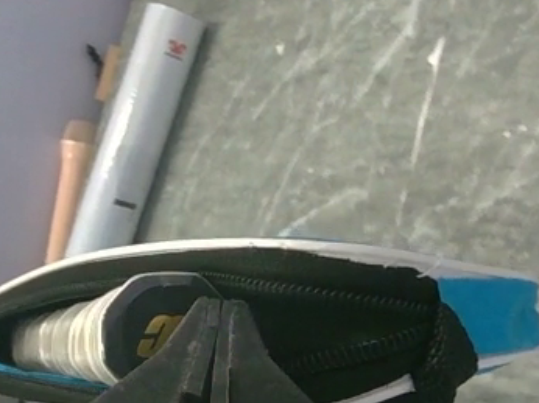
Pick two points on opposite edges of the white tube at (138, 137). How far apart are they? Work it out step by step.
Actual size ≈ 6.6 cm
Opposite edges: (105, 127), (164, 146)
Size in pixels = √((164 - 105)² + (146 - 127)²) = 62 px
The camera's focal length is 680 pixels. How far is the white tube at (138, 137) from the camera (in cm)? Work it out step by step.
Depth = focal length × actual size / size in pixels = 680 × 6.6 / 62 = 72.4 cm
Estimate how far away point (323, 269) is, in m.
0.16
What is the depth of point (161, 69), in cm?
69.8
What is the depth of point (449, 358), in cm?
15.5
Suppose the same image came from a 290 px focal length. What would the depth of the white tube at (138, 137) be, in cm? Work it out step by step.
Depth = focal length × actual size / size in pixels = 290 × 6.6 / 62 = 30.9 cm
